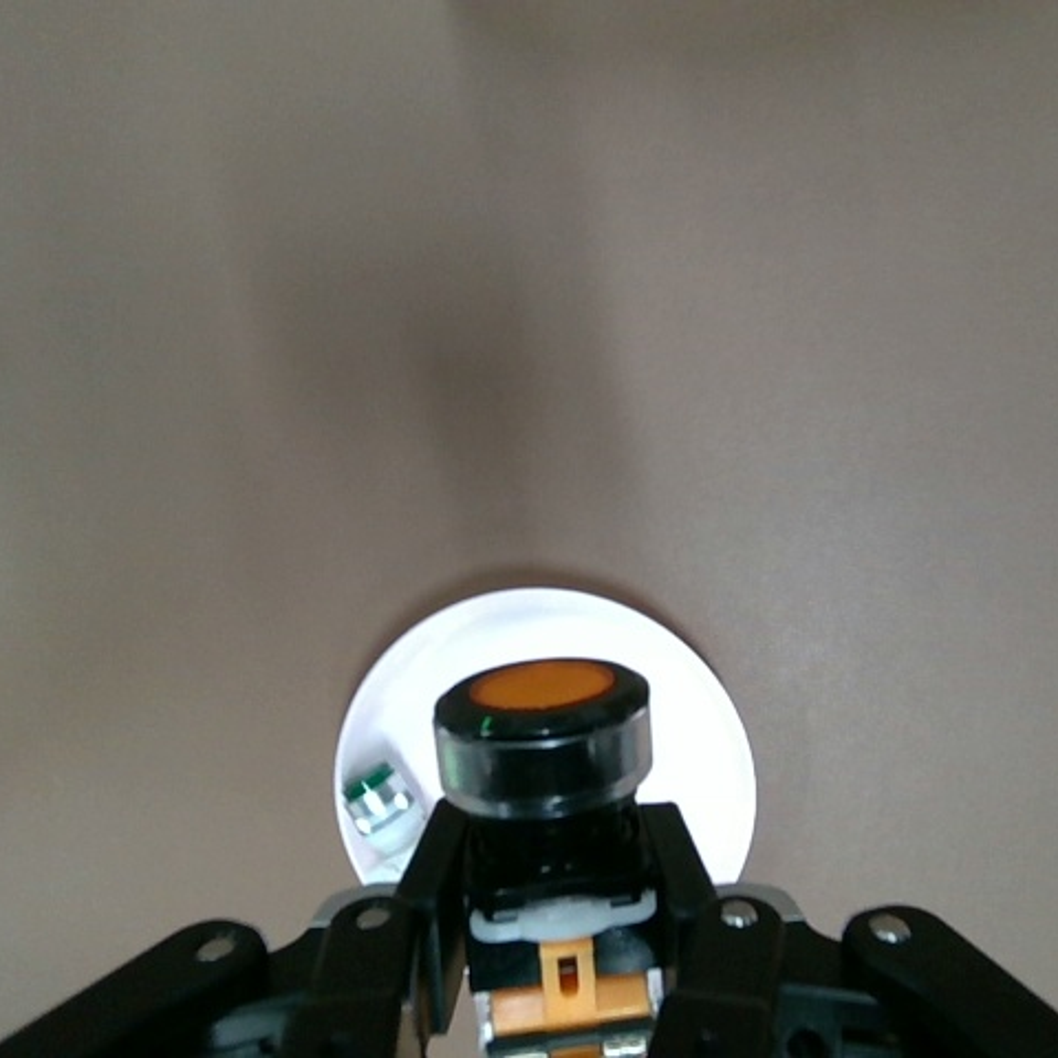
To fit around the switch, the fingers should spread 3.4 centimetres.
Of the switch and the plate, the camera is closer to the switch.
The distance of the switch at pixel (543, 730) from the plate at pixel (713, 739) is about 25.4 centimetres.
